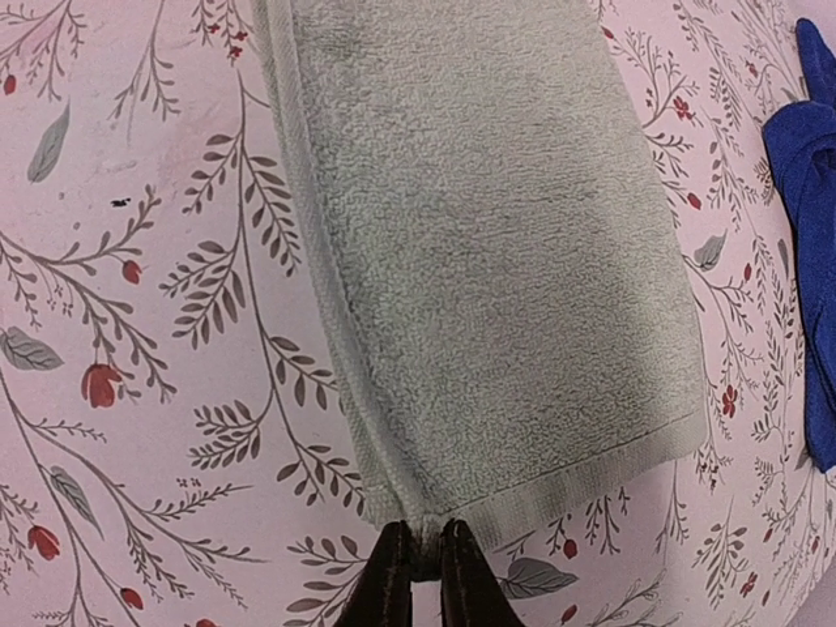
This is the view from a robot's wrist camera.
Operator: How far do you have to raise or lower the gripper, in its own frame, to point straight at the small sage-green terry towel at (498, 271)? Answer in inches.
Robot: up 1.7 inches
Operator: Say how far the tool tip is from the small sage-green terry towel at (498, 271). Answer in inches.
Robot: 2.9 inches
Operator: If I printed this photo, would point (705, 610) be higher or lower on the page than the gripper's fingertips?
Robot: lower
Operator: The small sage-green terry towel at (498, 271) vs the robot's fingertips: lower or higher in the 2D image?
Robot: higher
